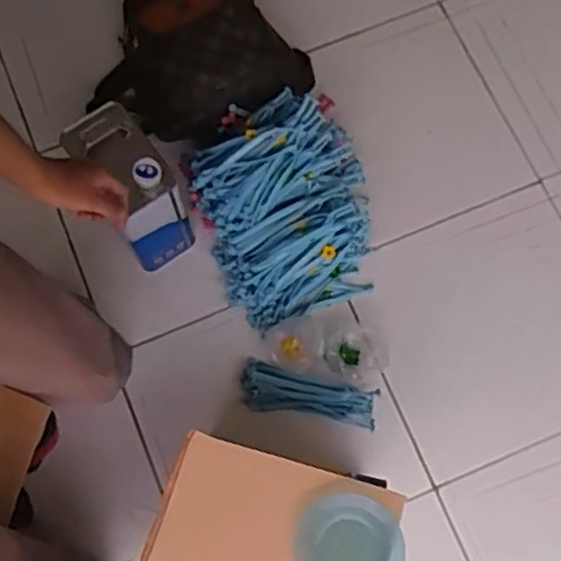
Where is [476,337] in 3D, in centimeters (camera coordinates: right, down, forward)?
(30.8, 9.0, 112.9)

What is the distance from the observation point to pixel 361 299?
3.815 ft

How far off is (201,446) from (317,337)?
0.313 meters

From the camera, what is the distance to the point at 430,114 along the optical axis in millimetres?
1315

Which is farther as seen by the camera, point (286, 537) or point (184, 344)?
point (184, 344)

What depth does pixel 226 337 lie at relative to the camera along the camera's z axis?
114.2 centimetres

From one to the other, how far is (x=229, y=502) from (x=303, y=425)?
0.270m

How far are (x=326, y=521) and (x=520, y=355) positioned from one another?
446 mm

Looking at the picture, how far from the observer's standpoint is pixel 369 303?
3.807 ft

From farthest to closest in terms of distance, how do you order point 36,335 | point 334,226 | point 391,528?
point 334,226 → point 391,528 → point 36,335

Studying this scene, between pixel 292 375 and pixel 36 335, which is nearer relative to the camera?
pixel 36 335

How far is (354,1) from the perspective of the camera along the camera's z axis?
1313mm

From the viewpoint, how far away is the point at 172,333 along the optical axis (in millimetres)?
1146

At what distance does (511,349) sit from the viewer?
111.3 cm

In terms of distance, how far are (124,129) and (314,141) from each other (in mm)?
275

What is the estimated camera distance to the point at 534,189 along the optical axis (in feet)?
3.979

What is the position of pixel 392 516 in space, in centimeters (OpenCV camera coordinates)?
(13.1, 27.5, 83.0)

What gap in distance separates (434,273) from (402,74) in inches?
15.50

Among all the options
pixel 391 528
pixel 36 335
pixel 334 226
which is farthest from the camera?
pixel 334 226

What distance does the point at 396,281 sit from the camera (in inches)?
45.98

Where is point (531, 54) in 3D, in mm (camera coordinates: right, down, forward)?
(433, -389, 1258)

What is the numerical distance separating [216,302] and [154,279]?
10.8 centimetres

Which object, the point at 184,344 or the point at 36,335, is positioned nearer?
the point at 36,335
